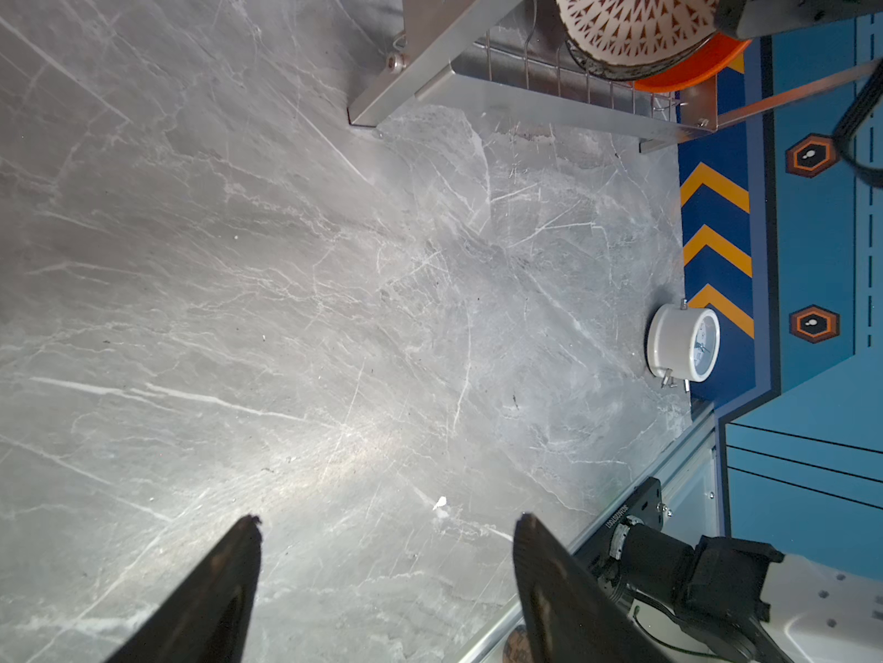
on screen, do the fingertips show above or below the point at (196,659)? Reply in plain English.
The fingertips appear above the point at (196,659) in the shot.
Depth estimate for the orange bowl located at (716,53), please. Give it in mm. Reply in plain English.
Looks like 294 millimetres.
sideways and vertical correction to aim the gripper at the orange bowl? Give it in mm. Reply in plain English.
260 millimetres right and 135 millimetres up should do it.
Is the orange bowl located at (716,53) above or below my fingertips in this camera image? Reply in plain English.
The orange bowl located at (716,53) appears above the fingertips in the camera image.
